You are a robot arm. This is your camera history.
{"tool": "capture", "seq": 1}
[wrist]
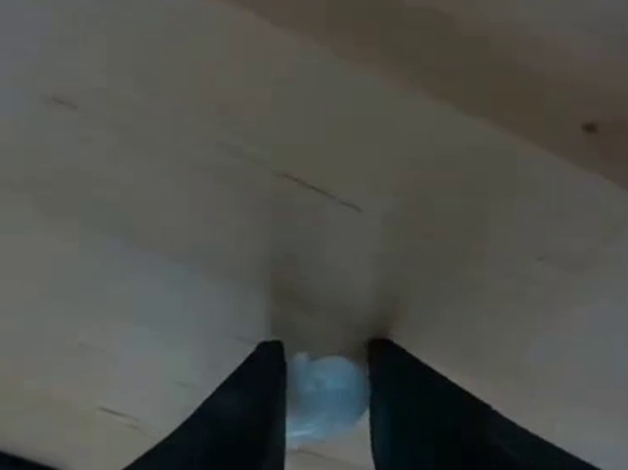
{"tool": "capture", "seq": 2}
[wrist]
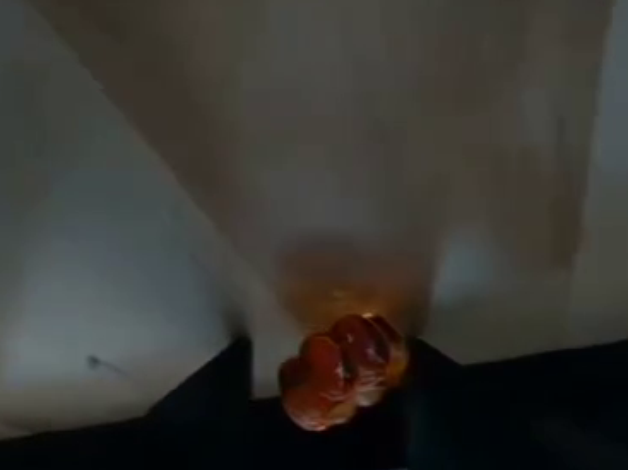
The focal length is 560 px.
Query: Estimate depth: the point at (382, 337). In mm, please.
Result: 96
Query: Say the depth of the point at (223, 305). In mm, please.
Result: 88
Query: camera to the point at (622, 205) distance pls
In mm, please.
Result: 71
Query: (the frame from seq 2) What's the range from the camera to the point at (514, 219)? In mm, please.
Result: 72
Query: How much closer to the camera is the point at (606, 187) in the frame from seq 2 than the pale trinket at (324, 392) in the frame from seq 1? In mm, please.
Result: 29
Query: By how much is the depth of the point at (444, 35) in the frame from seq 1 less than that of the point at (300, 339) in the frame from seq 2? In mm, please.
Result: 34
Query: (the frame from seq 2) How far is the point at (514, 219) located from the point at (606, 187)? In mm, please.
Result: 11
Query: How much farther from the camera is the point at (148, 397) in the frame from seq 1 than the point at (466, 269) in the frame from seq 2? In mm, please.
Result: 25
